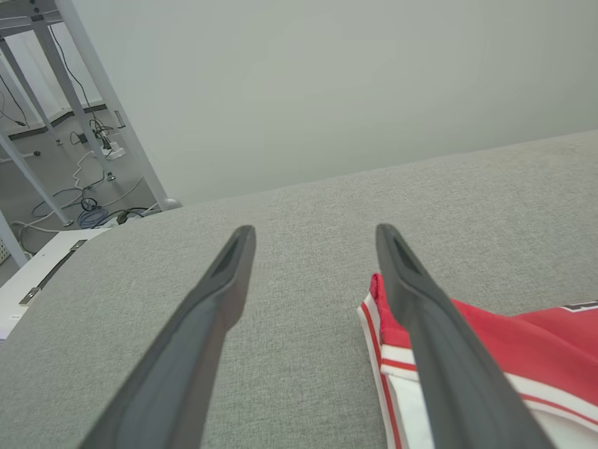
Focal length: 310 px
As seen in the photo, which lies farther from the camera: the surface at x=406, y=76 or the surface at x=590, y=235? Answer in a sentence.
Comparing the surface at x=406, y=76 with the surface at x=590, y=235, the object at greater depth is the surface at x=406, y=76.

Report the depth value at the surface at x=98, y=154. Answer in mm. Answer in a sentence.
The surface at x=98, y=154 lies at roughly 1452 millimetres from the camera.

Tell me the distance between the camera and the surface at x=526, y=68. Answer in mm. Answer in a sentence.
The camera sees the surface at x=526, y=68 at a depth of 582 millimetres.

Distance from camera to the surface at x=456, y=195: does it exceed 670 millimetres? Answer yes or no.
no

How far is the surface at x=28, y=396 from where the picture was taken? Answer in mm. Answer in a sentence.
The distance between the lens and the surface at x=28, y=396 is 256 millimetres.

